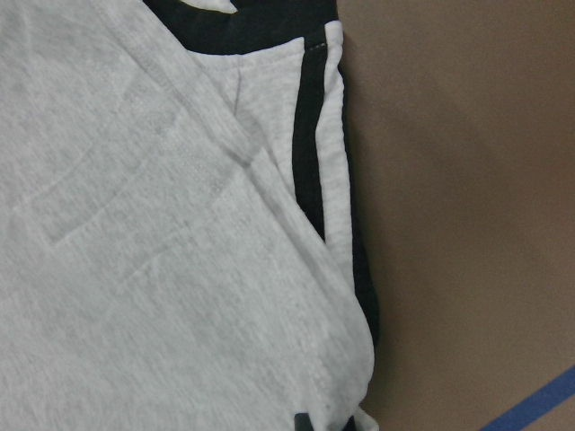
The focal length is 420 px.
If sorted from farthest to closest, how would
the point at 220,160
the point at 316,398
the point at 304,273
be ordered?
the point at 220,160 → the point at 304,273 → the point at 316,398

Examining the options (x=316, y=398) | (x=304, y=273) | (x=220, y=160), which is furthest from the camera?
(x=220, y=160)

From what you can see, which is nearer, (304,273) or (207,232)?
(304,273)

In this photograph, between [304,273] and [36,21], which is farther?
[36,21]

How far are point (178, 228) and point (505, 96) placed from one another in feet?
0.520

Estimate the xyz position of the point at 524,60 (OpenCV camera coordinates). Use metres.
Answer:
(0.099, -0.065, 0.174)

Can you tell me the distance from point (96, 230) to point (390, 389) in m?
0.162

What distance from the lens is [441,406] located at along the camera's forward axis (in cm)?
18.3

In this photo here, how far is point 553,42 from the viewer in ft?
0.564

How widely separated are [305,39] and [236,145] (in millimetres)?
57

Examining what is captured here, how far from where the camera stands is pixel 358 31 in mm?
185

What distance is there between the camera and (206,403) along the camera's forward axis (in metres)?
0.190

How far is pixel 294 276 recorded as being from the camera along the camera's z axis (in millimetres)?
174

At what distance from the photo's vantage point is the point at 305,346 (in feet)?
0.532

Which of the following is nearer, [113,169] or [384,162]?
[384,162]

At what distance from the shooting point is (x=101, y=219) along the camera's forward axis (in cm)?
21.2

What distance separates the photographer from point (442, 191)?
0.592 ft

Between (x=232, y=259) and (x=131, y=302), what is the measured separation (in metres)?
0.056

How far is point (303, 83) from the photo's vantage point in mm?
190

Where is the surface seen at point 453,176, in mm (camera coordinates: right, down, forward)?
(71, -16, 180)

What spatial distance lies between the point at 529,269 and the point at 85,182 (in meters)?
0.213

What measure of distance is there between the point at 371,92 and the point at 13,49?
0.599 feet

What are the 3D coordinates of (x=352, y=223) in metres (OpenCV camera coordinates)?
(0.027, 0.004, 0.178)
